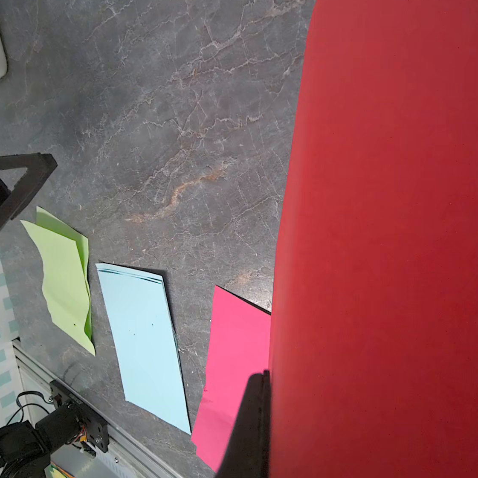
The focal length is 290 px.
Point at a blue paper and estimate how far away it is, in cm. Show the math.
Location: (133, 290)
Opposite edges: (128, 267), (161, 418)
Size in pixels = sqrt((161 - 128)^2 + (418 - 267)^2) = 155 px
Actual size ≈ 16.1 cm
Depth = focal length * actual size / size in pixels = 290 * 16.1 / 155 = 30.1 cm
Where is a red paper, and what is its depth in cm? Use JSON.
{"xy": [241, 323], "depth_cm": 24.0}
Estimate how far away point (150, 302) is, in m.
0.272
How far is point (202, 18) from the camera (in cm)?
19.0
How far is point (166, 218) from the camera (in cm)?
24.1
